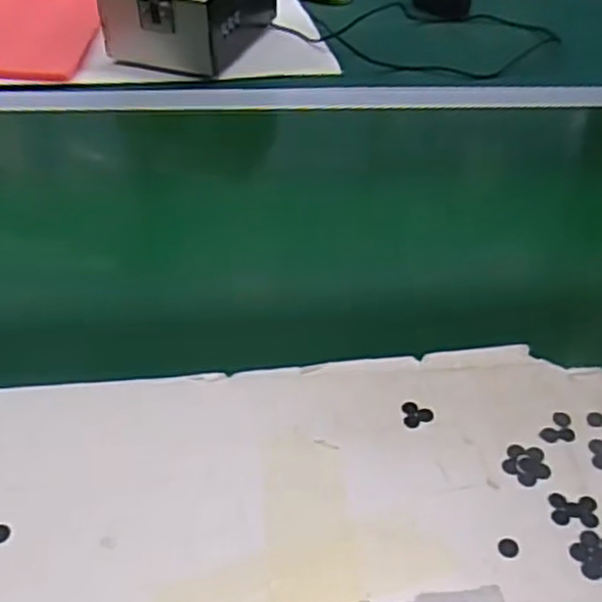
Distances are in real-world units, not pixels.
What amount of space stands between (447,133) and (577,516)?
93.3cm

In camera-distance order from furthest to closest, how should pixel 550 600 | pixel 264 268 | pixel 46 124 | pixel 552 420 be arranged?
pixel 264 268
pixel 46 124
pixel 552 420
pixel 550 600

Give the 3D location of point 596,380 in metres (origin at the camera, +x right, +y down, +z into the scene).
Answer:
(0.184, 0.050, 0.430)

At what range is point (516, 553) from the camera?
345mm

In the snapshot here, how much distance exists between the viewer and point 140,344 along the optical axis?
1.356 m

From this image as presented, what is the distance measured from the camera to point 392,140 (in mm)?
1237

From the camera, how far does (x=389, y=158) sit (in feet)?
4.091

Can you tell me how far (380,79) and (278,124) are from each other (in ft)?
1.492

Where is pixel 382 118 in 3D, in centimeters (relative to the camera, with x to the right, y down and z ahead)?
(14.0, -30.6, 122.6)

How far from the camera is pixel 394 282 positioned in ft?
4.279

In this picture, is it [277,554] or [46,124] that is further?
[46,124]

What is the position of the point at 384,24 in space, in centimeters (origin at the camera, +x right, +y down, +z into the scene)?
(10.5, -34.2, 91.4)

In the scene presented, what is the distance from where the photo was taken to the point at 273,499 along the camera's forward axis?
14.33 inches

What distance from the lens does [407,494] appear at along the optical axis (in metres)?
0.370

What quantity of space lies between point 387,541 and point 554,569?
0.279 feet

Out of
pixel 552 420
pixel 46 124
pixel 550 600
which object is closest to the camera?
pixel 550 600

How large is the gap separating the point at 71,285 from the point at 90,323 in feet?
0.256

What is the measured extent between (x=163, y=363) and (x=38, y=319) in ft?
0.779

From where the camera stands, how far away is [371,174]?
1262 millimetres

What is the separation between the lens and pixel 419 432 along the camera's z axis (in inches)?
15.89

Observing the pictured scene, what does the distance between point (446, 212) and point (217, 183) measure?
1.336ft

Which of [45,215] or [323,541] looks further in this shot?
[45,215]

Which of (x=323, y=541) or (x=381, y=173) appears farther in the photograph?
(x=381, y=173)
